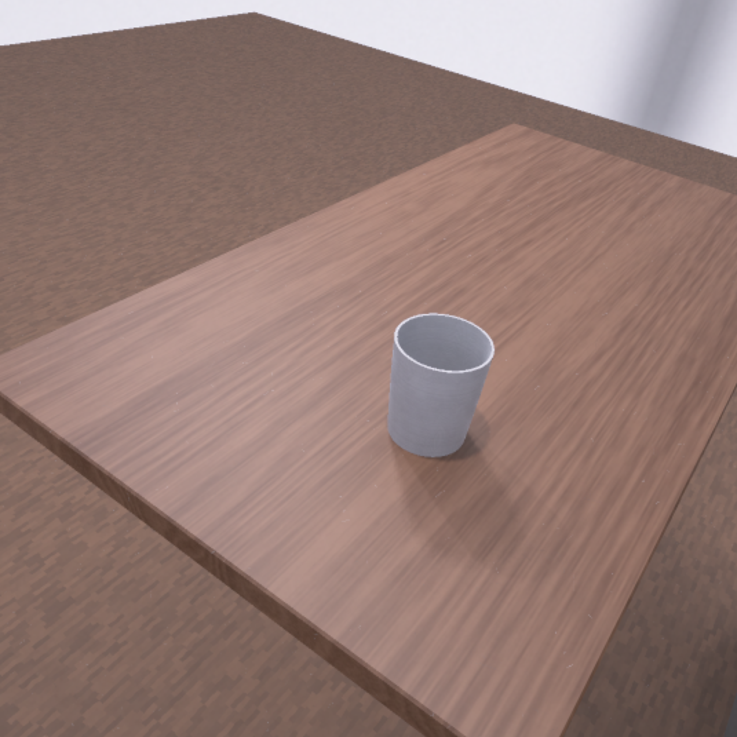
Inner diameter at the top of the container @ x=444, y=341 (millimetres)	77 millimetres
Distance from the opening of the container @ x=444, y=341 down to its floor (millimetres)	94 millimetres
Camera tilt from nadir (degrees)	53°
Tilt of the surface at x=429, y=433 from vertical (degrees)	4°
